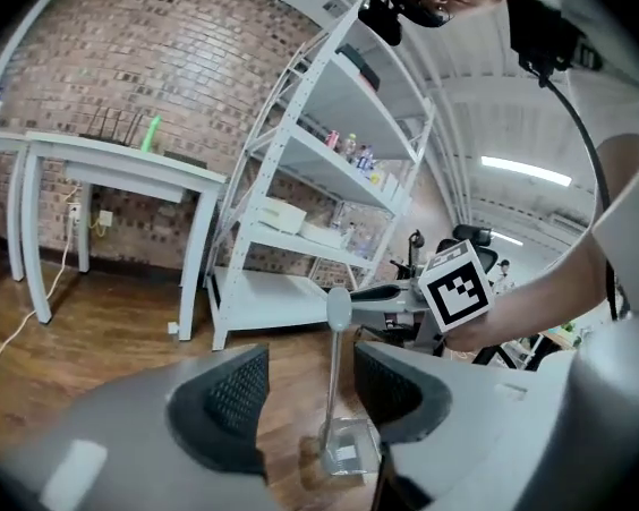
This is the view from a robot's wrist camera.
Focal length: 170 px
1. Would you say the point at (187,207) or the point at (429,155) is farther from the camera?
The point at (429,155)
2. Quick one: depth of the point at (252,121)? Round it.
~93 centimeters
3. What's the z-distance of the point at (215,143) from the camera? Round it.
~86 centimeters
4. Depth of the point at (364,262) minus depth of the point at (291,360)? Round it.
~31 centimeters
